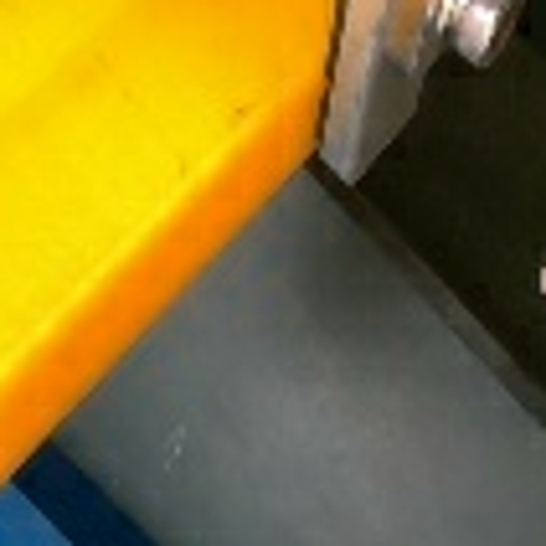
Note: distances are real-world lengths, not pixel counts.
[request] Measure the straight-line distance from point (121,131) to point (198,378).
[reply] ~8.6 inches.
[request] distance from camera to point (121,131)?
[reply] ~4.7 inches.
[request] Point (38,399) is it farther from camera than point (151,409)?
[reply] No.
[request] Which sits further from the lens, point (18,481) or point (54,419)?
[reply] Point (18,481).
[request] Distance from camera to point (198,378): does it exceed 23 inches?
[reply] No.
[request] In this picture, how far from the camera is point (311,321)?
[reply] ~12.8 inches.
